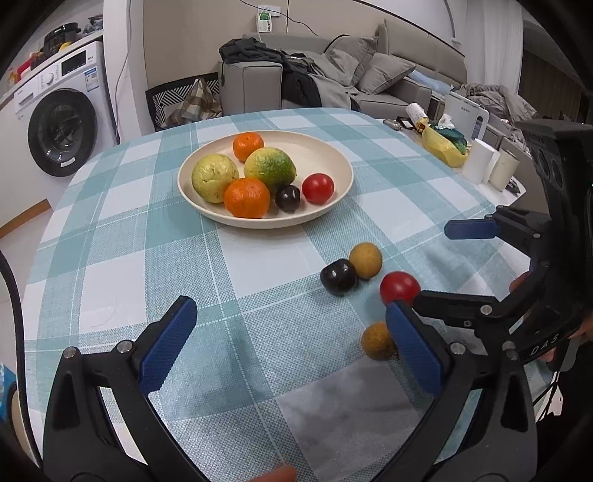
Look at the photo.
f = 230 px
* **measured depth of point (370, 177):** 29 centimetres
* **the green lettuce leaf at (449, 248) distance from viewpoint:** Green lettuce leaf not found
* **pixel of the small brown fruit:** (376, 340)
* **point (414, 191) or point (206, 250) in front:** Point (206, 250)
